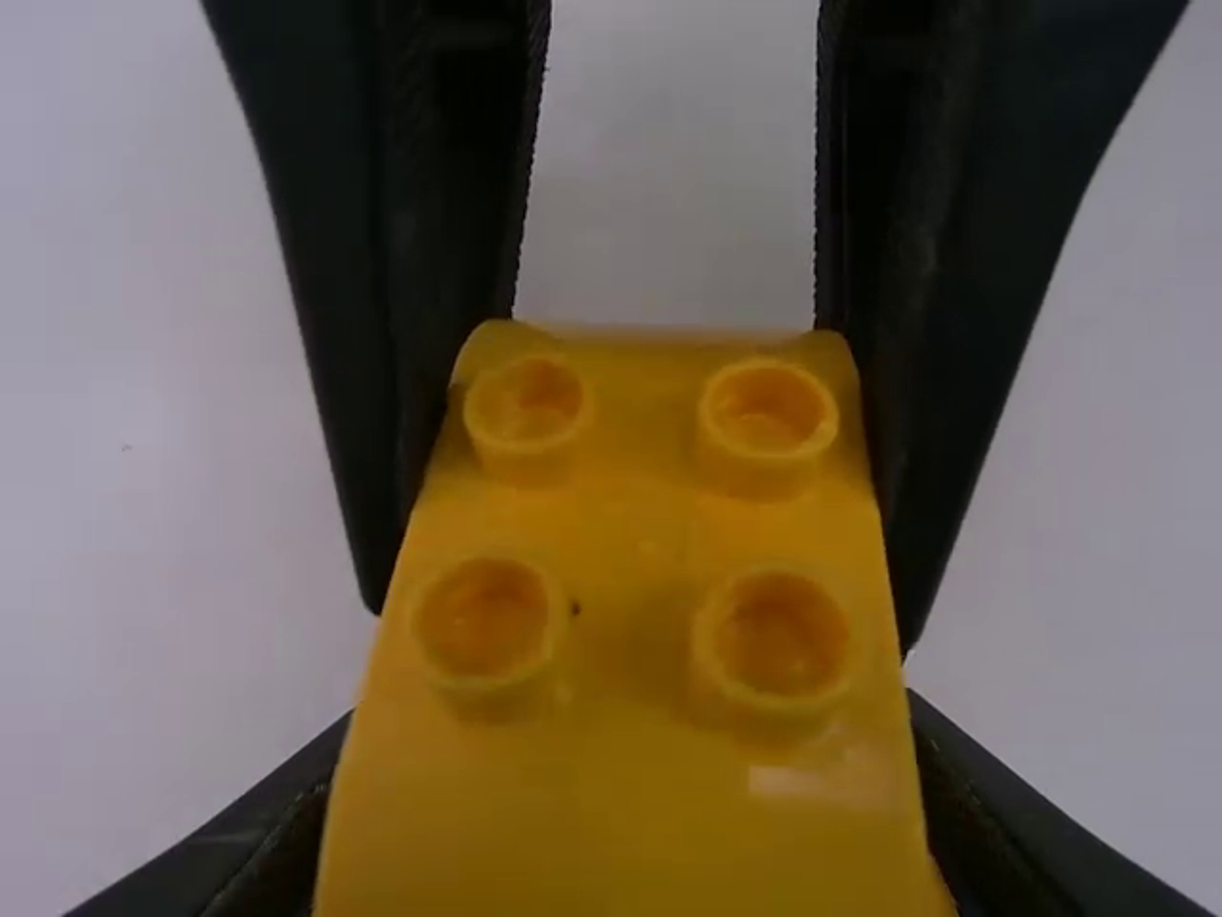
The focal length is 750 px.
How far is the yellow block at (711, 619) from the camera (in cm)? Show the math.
Physical size ≈ 3.6 cm
Endpoints: (382, 619), (892, 619)
Size in pixels = 892 - 382 = 510 px
Depth = focal length * physical size / size in pixels = 750 * 3.6 / 510 = 5.3 cm
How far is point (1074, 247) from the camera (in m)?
0.149
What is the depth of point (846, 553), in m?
0.054
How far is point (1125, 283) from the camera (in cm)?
14.4
